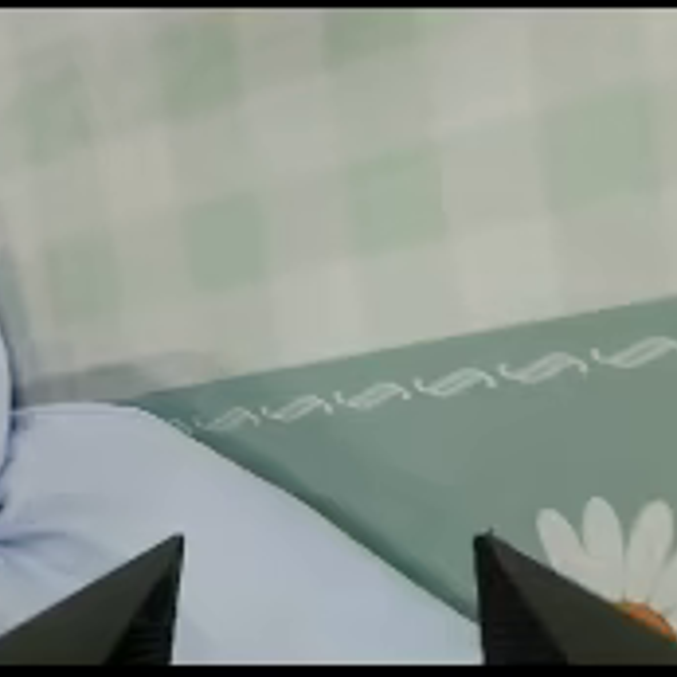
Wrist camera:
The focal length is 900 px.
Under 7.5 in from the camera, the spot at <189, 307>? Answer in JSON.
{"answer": false}
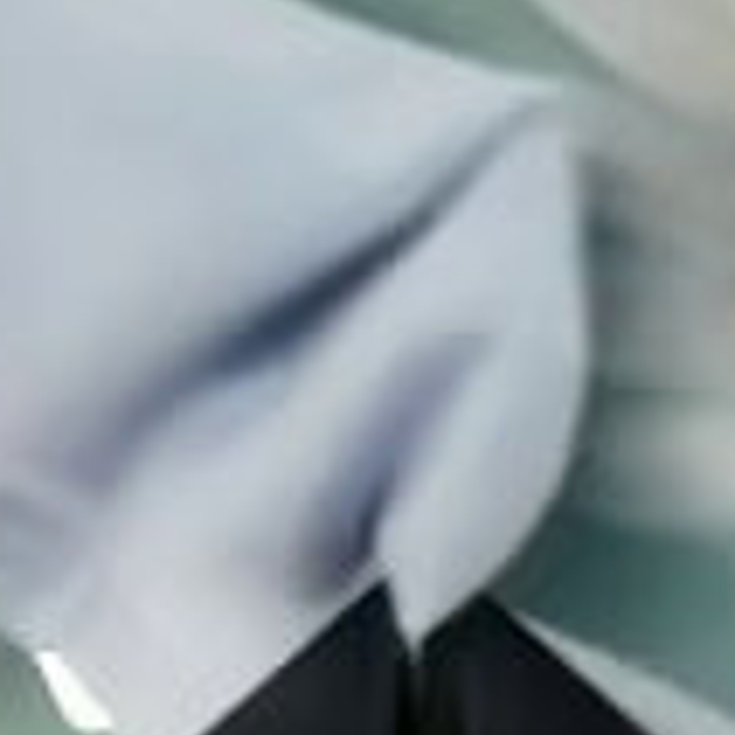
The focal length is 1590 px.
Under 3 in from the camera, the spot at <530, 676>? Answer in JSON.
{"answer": false}
